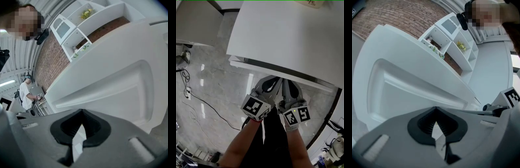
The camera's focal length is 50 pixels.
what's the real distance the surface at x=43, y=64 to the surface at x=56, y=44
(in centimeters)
Roughly 86.0 cm in a straight line.

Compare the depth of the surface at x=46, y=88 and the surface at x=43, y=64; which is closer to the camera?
Should be the surface at x=43, y=64.

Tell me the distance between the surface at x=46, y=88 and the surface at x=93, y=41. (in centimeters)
Straight line: 212.8 cm.

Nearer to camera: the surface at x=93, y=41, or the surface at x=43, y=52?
Looks like the surface at x=93, y=41.

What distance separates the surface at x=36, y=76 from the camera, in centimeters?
192.8 cm.

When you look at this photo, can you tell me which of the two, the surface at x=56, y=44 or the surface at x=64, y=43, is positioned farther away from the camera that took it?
It would be the surface at x=56, y=44.

